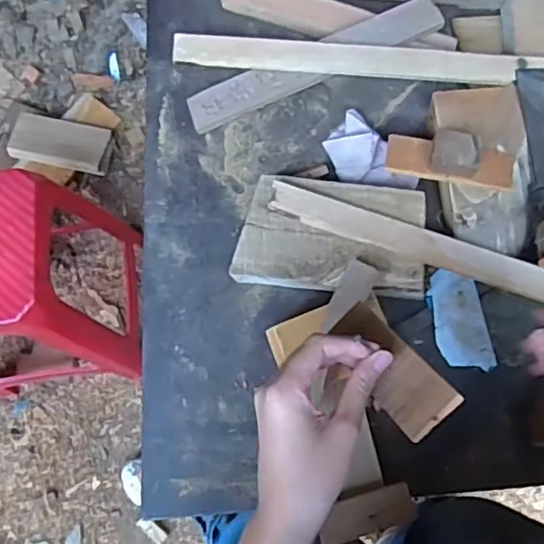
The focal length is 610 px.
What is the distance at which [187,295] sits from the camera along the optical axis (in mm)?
657

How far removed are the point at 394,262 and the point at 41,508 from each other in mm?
1075

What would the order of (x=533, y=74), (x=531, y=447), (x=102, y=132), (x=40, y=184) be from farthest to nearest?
(x=102, y=132) → (x=40, y=184) → (x=533, y=74) → (x=531, y=447)

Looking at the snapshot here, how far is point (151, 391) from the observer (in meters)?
0.63

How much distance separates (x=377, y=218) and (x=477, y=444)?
251mm

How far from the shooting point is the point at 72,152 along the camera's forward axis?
59.02 inches

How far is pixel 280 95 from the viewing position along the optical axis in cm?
69.3

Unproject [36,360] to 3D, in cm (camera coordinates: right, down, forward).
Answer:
(-50.9, 19.2, 138.2)

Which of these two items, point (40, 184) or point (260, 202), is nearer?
point (260, 202)

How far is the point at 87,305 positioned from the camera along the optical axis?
1.44 meters

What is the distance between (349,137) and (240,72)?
14.7 centimetres

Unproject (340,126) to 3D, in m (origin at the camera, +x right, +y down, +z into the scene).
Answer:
(0.080, -0.168, 0.697)

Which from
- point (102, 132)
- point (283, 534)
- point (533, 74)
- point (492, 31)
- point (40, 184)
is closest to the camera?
point (283, 534)

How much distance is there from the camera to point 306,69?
689 mm

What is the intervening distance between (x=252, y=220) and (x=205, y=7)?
0.30 metres

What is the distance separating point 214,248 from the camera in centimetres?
67.2

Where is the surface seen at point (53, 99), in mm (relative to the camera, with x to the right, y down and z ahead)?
(-562, -447, 1634)

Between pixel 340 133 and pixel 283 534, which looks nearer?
pixel 283 534

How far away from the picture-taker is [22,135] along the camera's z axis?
1499 mm

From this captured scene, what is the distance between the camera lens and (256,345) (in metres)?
0.64

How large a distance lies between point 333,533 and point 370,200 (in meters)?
0.33

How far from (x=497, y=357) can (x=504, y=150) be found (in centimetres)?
22.4

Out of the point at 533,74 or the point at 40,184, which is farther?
the point at 40,184
